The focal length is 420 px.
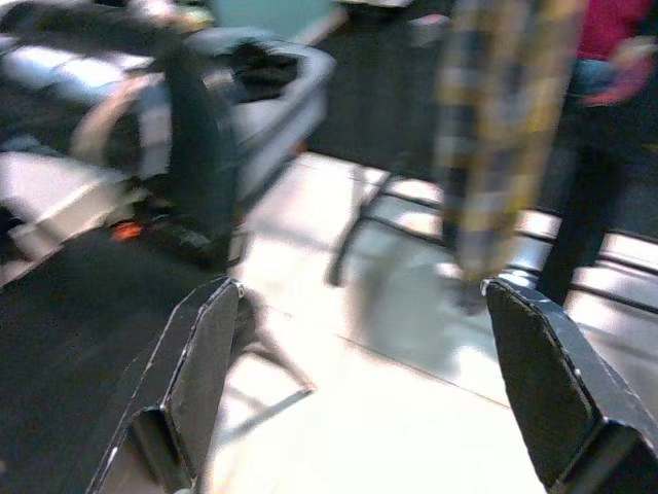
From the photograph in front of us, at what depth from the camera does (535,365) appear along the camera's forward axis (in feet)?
0.276

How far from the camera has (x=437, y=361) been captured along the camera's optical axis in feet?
3.158

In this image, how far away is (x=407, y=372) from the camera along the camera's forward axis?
0.949m

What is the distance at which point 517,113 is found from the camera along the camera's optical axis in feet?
1.937

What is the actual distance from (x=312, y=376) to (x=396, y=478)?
268 mm

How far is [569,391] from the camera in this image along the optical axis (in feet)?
0.238

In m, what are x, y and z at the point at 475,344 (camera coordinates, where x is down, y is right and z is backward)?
(0.237, 0.342, -0.995)

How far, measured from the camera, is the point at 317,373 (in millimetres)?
945

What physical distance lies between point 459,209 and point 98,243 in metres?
0.688

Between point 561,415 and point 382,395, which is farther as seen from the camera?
point 382,395

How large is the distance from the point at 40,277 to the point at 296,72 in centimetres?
74.2

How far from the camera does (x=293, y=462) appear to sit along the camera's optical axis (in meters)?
0.812

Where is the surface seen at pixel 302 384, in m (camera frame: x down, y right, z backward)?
(0.310, -0.067, -0.927)

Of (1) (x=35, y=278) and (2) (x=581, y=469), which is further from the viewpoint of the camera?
(1) (x=35, y=278)

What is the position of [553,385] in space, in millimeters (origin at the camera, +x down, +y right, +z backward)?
(26, 41, -77)

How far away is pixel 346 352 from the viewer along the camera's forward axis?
98.0cm

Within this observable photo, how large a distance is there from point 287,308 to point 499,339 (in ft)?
3.251

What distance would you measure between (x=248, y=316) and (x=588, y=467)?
615mm

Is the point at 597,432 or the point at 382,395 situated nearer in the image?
the point at 597,432

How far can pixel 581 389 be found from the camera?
7.0 centimetres

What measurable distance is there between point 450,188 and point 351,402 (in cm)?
49.4
